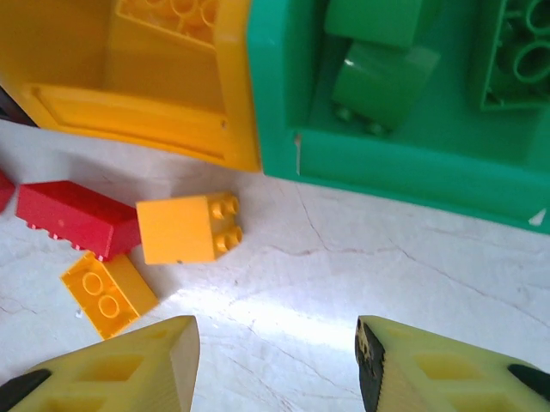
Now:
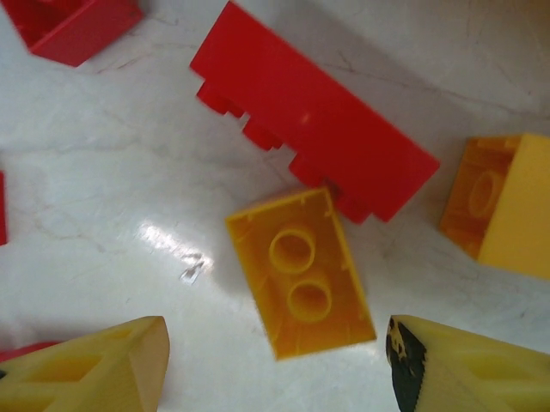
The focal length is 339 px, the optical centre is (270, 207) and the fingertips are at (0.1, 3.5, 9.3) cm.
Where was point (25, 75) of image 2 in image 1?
out of view
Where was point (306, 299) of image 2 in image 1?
[111, 306]
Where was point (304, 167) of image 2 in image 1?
[75, 243]
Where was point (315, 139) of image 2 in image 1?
[69, 230]
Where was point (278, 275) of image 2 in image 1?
[92, 297]
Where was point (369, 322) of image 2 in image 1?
[132, 309]
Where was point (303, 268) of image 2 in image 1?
[100, 290]
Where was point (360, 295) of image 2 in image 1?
[124, 297]
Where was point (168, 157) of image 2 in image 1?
[49, 251]
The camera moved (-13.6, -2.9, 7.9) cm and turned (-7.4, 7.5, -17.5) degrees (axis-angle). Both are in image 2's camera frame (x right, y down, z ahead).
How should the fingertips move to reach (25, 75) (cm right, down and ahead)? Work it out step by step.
In image 1: out of view, so can't triangulate
Depth by eye ≈ 12.7 cm
Right of the camera = (x − centre x) × depth ÷ focal length = (25 − 270) × 12.7 ÷ 339 = -9.2 cm
Down from the camera = (y − centre y) × depth ÷ focal length = (75 − 207) × 12.7 ÷ 339 = -4.9 cm
Offset = (right, down, depth) − fingertips = (-9.2, -4.9, 12.7) − (0.1, 3.5, 9.3) = (-9.3, -8.4, 3.4) cm
Would the fingertips close on that exact spot? no
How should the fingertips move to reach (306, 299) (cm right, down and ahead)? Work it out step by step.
In image 1: (111, 306)
Lens distortion: small
Without the rotation = (111, 306) rotated by (7.4, -7.5, 17.5) degrees = (40, 205)
Disparity in x = 40 − 306 = -266 px
Pixels from centre = 40 − 270 = -230 px
Depth = (focal length × move right − pixels from centre × move ahead) ÷ disparity = (339 × (-13.6) − (-230) × 7.9) ÷ (-266) = (-4610.4 − (-1817)) ÷ (-266) = -2793.4 ÷ (-266) = 10.5 cm
Right of the camera = (x − centre x) × depth ÷ focal length = (306 − 270) × 10.5 ÷ 339 = 1.1 cm
Down from the camera = (y − centre y) × depth ÷ focal length = (299 − 207) × 10.5 ÷ 339 = 2.8 cm
Offset = (right, down, depth) − fingertips = (1.1, 2.8, 10.5) − (0.1, 3.5, 9.3) = (1.0, -0.7, 1.2) cm
Would the fingertips close on that exact spot? maybe
